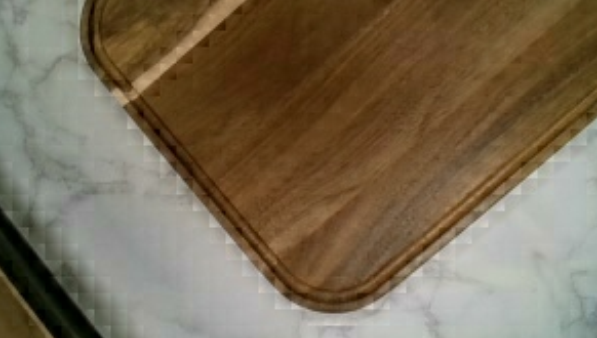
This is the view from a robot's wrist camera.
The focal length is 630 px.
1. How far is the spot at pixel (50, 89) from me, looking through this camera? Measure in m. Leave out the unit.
0.482
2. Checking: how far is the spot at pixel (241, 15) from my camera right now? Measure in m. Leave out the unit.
0.450
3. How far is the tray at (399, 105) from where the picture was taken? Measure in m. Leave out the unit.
0.434
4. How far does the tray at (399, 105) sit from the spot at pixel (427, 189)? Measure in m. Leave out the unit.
0.061
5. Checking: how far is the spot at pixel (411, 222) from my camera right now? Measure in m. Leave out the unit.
0.430
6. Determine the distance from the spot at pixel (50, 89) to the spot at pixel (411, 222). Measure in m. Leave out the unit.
0.287
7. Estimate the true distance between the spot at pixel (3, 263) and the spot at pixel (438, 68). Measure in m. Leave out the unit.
0.305
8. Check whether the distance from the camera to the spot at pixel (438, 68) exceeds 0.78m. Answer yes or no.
No.
